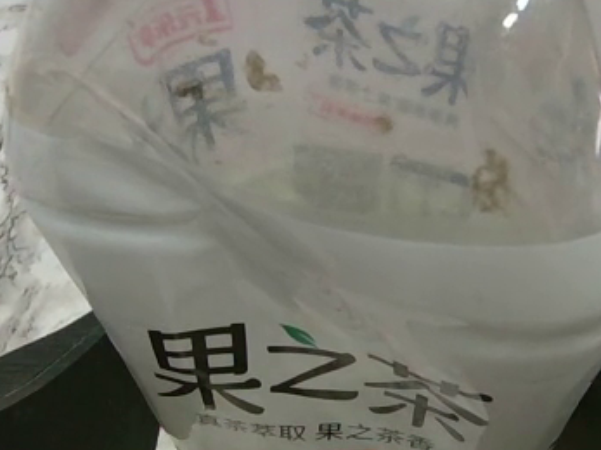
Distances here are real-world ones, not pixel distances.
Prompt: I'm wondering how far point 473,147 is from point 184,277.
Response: 38 mm

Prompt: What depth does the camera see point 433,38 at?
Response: 71 mm

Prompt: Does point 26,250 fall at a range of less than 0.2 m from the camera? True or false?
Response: false

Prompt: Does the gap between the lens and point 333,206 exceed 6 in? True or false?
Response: false

